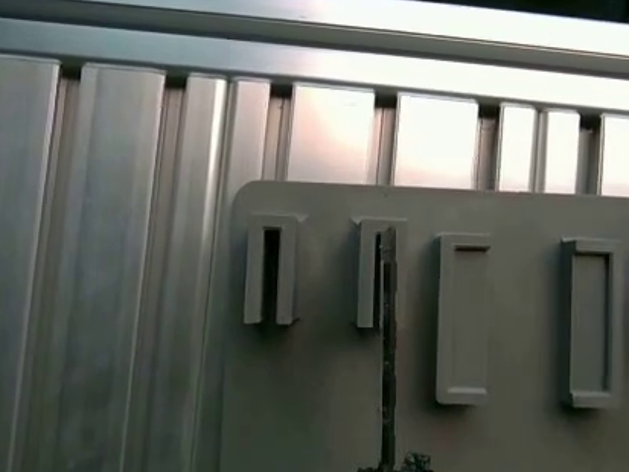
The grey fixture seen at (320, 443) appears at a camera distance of 21.4cm.
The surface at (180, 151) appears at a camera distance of 22.6cm.
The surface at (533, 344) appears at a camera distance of 21.4cm.
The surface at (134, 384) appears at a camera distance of 22.0cm.
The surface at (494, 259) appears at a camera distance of 21.6cm.
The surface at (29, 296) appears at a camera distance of 22.2cm.
